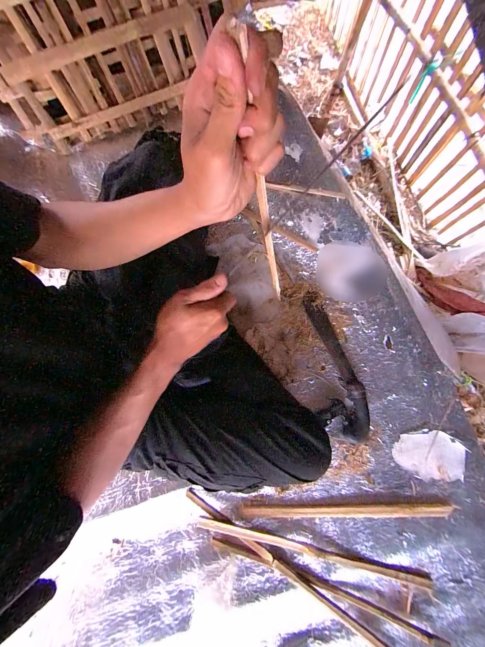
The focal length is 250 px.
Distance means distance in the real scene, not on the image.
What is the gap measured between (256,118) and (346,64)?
208.8 centimetres

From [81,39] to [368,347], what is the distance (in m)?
1.032

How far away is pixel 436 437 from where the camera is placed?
1.903ft

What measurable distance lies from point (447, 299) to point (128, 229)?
1308mm

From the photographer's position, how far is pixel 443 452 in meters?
0.575

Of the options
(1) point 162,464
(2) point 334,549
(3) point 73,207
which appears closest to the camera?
(3) point 73,207

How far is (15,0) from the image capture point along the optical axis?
0.541 m

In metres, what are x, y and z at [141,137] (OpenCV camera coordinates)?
(-0.306, -0.562, 0.741)

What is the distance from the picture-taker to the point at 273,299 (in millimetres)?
638

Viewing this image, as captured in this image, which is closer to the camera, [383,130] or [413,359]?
[413,359]

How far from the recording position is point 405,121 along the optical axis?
4.210 feet

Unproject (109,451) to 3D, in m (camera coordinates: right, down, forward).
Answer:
(-0.173, 0.165, 0.317)

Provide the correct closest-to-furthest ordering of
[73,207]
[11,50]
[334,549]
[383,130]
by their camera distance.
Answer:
[73,207], [334,549], [11,50], [383,130]

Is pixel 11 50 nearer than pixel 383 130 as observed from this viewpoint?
Yes

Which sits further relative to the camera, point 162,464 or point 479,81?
point 479,81

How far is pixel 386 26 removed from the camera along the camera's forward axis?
1259 millimetres

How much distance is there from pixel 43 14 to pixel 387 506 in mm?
1368

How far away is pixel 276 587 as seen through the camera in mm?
508

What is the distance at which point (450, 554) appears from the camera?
54.0cm

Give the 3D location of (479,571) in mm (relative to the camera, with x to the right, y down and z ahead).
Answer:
(521, 543, 539)

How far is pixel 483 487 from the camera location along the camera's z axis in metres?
0.558

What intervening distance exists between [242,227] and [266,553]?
759mm

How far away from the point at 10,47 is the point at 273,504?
1.239 m
